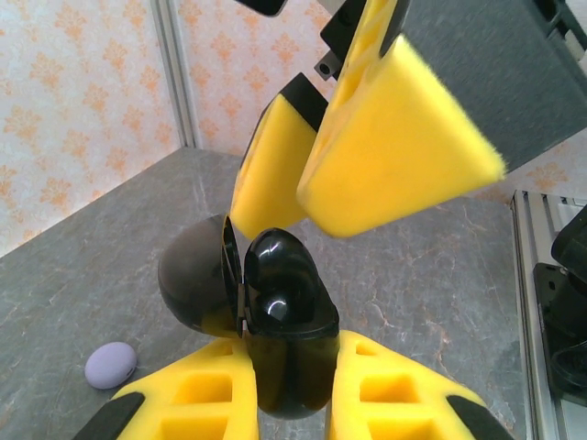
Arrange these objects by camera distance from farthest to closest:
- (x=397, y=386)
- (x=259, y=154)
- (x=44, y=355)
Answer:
(x=44, y=355)
(x=259, y=154)
(x=397, y=386)

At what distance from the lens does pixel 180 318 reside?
7.0 centimetres

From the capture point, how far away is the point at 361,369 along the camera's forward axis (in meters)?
0.068

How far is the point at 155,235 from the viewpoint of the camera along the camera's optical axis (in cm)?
57.7

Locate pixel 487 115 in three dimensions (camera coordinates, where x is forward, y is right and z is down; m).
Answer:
(0.068, 0.037, -0.020)

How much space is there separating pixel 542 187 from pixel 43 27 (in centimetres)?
87.2

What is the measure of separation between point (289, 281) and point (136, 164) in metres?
0.794

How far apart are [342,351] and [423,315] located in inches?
15.55

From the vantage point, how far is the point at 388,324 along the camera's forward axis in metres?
0.421

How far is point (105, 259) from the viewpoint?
20.93 inches

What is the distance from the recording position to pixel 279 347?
7.0 centimetres

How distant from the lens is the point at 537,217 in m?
0.585

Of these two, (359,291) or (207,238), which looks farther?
(359,291)

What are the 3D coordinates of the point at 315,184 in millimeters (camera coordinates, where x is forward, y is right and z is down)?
(76, 5, -8)

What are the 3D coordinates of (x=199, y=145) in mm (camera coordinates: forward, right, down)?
(908, -226, -191)

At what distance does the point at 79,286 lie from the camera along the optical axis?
0.487 m

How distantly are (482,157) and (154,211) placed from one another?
0.630 meters

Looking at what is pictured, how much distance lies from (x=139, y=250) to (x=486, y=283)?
1.619 ft

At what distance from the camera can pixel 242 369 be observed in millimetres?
68

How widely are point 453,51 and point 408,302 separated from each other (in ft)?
1.382

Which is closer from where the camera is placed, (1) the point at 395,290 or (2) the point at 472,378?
(2) the point at 472,378

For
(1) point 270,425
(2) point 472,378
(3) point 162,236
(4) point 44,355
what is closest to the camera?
(1) point 270,425

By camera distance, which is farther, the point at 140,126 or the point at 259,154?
the point at 140,126
